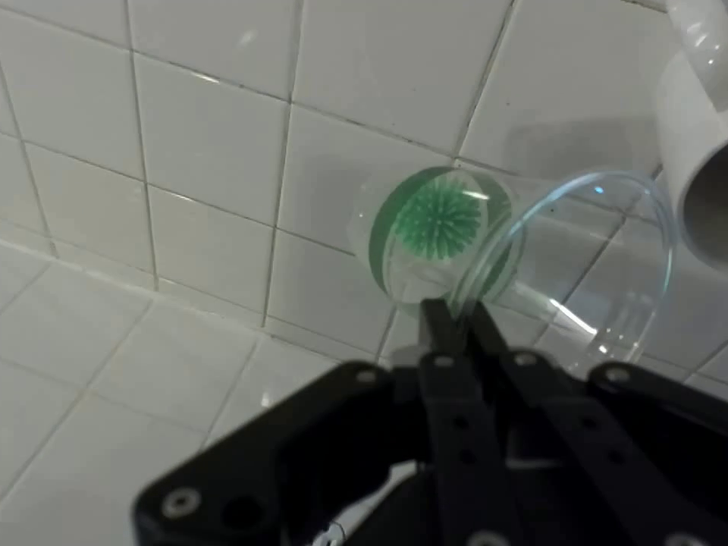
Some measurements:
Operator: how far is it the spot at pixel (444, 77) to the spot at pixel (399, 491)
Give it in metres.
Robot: 0.277 metres
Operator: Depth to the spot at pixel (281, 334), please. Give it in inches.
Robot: 21.3 inches
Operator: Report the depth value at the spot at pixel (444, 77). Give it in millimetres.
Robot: 322 millimetres
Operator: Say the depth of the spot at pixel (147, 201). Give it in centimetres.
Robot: 46.4 centimetres
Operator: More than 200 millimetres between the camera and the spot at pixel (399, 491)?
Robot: no
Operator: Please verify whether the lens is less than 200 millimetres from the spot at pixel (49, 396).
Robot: no
